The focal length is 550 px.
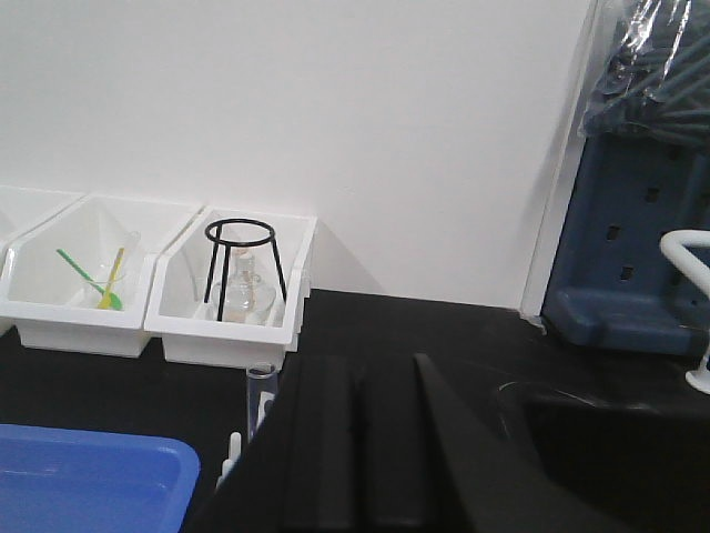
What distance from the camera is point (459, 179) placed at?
29.19 inches

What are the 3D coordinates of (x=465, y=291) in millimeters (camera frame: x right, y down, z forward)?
(161, 59, 805)

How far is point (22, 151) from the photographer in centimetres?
74.3

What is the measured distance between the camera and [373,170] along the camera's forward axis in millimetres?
739

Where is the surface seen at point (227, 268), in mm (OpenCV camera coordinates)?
(-141, 19, 610)

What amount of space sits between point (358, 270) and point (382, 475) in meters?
0.72

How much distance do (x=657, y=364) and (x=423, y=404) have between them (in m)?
0.72

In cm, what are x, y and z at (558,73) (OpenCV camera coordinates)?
(25.1, -22.0, 68.6)

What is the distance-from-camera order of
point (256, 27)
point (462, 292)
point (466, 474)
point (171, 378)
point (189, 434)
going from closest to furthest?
point (466, 474) → point (189, 434) → point (171, 378) → point (256, 27) → point (462, 292)

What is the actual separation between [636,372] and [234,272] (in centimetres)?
50.6

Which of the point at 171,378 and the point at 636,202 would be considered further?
the point at 636,202

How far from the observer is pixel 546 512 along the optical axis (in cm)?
6.5

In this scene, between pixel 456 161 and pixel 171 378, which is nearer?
pixel 171 378

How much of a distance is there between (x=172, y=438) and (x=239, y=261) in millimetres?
210

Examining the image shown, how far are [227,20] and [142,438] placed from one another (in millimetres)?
483

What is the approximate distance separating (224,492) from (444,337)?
0.67 metres

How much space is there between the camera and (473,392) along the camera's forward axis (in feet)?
2.04

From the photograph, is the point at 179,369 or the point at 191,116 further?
the point at 191,116

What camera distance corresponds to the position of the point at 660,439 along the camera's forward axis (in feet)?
2.05

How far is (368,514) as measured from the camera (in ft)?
0.23

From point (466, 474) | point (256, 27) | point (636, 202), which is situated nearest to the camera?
point (466, 474)

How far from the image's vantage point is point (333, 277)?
80.3 cm

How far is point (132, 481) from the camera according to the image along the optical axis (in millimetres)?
455
